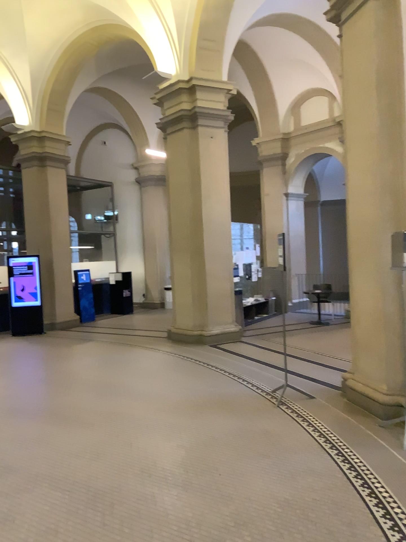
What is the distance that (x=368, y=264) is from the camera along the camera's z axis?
4.42 m

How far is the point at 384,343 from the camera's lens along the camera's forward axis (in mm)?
4258

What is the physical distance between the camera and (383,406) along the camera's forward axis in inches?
167

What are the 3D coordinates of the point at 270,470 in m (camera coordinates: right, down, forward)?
(0.50, 1.51, 3.31)

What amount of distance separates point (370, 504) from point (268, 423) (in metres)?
1.42

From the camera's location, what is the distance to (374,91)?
4.22 metres

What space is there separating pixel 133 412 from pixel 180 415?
0.49 meters

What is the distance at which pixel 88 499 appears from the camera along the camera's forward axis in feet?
9.88

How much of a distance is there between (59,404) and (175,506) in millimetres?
2437

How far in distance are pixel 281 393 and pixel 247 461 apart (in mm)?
1575

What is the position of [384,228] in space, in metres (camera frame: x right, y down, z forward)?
(1.72, -0.34, 4.23)

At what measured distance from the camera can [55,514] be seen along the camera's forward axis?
286cm

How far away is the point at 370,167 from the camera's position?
4.31m

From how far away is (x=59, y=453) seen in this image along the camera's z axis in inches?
147

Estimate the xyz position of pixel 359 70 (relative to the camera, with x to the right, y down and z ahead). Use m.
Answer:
(1.55, -1.92, 4.42)

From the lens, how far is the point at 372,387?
441 cm
